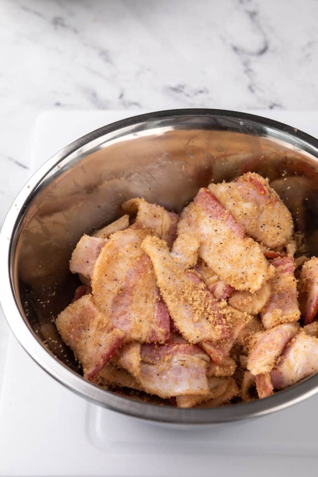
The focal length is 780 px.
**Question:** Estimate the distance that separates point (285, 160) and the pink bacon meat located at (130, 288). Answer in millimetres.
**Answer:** 133 mm

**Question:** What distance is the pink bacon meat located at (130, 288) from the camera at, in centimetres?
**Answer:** That's 48 cm.

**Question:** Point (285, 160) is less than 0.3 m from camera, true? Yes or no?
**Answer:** no

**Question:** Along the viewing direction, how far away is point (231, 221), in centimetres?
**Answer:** Roughly 51 cm from the viewpoint.

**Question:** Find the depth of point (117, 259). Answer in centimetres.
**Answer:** 49 cm from the camera.

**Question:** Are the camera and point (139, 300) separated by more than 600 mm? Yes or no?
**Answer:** no

